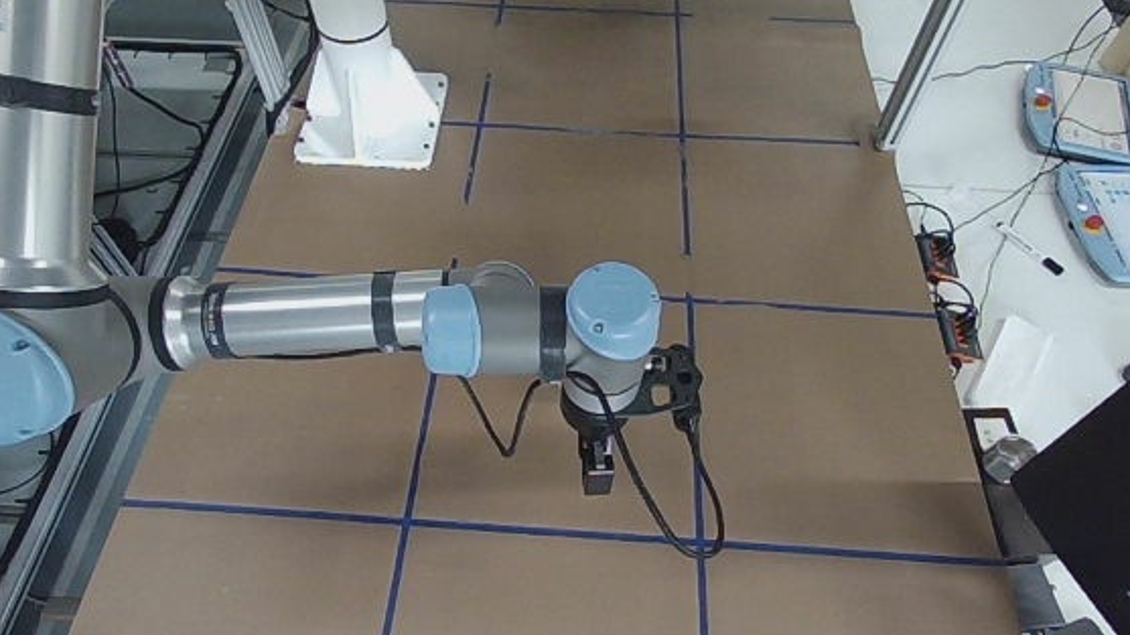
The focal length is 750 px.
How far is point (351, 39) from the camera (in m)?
1.27
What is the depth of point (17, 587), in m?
1.69
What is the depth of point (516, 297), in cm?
61.8
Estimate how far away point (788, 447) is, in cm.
108.9
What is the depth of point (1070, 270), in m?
1.40
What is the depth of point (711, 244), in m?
1.31
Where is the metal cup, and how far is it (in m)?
(1007, 453), 1.098 m
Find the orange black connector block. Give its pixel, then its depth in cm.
(956, 309), 129.4 cm
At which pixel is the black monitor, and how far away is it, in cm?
(1118, 489), 82.3 cm
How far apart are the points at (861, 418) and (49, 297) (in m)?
1.02
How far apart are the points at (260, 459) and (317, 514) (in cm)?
12.5
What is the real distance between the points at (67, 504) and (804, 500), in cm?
172.5
